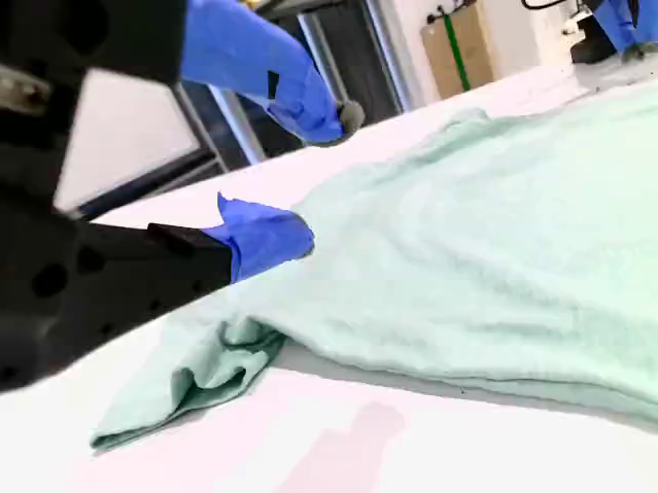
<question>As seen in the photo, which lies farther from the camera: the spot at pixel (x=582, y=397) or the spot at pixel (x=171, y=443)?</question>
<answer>the spot at pixel (x=171, y=443)</answer>
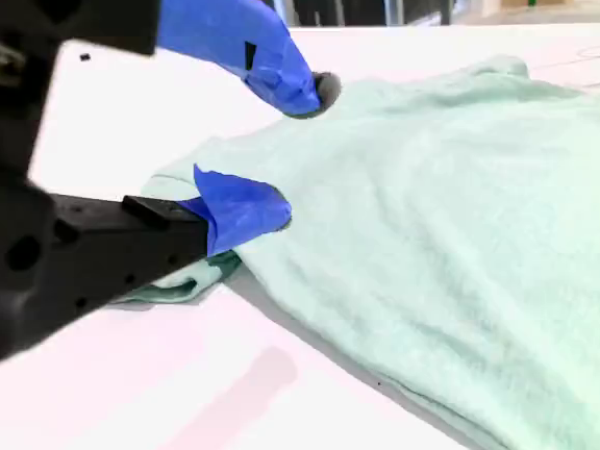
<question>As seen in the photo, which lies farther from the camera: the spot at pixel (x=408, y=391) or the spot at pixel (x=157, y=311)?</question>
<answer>the spot at pixel (x=157, y=311)</answer>
